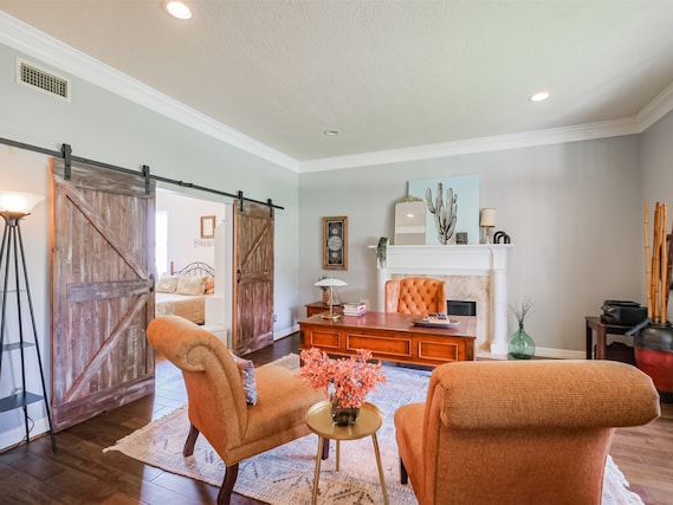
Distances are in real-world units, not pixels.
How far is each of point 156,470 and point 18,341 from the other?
140 cm

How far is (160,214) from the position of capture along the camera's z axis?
786cm

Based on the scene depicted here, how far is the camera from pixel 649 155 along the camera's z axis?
3.76 m

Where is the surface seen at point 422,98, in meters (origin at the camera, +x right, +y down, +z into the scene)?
(0.89, -1.58, 3.44)

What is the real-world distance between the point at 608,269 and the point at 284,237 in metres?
4.49

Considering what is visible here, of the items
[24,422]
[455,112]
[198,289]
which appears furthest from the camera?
[198,289]

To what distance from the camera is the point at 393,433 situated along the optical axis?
2473 millimetres

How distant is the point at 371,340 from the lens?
3140mm

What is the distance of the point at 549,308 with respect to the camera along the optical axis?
4.35 metres

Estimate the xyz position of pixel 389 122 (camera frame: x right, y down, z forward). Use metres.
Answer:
(0.65, -1.58, 4.07)

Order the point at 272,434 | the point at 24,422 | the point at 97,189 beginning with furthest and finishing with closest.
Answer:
the point at 97,189 → the point at 24,422 → the point at 272,434

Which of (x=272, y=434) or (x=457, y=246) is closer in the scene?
(x=272, y=434)

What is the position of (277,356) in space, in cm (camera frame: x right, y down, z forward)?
(-78, 138, 441)

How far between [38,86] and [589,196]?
18.7 ft

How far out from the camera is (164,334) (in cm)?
175

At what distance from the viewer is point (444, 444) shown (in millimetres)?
1205

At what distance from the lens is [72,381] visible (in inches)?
104

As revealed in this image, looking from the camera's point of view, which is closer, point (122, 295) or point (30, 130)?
point (30, 130)

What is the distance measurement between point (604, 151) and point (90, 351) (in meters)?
5.90

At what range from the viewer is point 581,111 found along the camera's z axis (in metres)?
3.74

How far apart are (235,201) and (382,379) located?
3434 millimetres

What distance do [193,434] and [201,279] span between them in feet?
14.5
